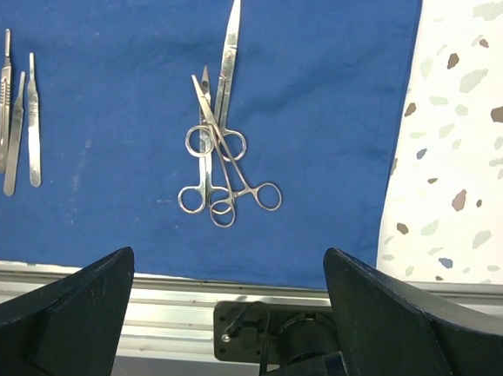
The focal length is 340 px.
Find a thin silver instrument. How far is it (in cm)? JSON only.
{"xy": [18, 106], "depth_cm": 31.8}
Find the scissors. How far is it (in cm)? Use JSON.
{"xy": [216, 135], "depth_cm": 31.2}
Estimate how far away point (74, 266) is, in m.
0.37
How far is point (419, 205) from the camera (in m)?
0.32
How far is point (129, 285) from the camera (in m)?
0.14
